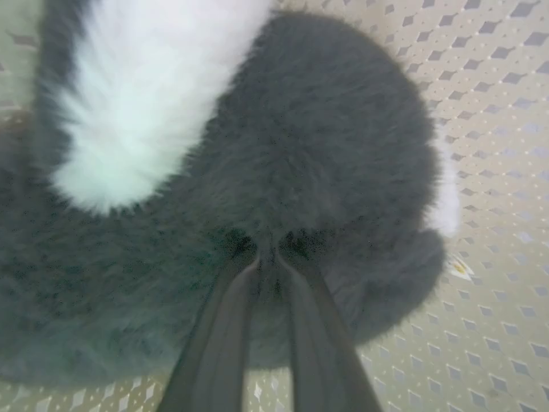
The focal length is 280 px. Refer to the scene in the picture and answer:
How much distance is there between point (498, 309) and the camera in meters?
0.154

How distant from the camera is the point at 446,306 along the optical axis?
0.176m

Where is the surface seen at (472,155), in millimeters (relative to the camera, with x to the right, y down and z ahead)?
(118, -30, 164)

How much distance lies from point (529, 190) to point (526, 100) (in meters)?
0.048

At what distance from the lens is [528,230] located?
153 millimetres

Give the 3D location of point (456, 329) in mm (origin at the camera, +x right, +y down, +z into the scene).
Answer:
(106, 72, 162)

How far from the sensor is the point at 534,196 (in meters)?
0.141

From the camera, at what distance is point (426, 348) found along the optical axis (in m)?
0.165

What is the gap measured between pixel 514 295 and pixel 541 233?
3.7 cm

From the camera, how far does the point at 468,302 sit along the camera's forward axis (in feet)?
0.550

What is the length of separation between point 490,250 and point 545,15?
0.129 metres

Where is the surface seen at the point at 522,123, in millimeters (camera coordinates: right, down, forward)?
(120, -40, 130)

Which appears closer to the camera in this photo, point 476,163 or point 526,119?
point 526,119

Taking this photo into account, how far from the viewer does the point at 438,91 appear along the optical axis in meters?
0.161

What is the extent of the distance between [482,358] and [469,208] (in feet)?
0.300

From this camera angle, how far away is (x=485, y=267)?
6.72 inches

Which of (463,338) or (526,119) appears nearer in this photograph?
(526,119)

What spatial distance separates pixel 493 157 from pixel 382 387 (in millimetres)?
144

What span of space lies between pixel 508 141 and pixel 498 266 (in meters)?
0.075

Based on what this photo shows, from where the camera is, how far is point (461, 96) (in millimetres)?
151
